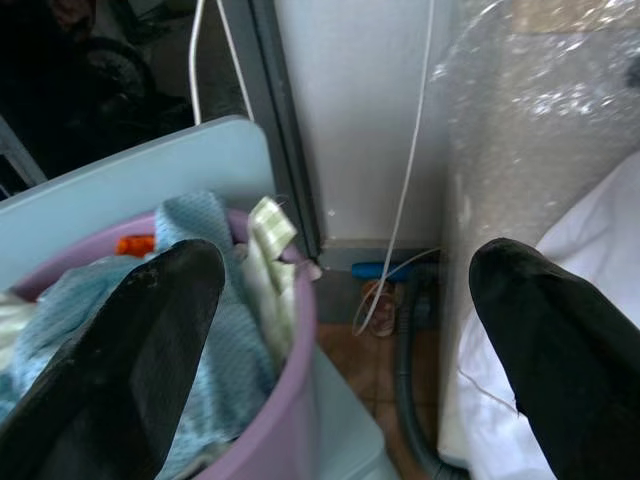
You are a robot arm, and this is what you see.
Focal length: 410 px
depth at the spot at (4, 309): 34.4 cm
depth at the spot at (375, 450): 44.1 cm
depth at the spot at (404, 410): 77.5 cm
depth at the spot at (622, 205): 24.5 cm
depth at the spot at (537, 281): 7.7 cm
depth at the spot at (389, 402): 81.0 cm
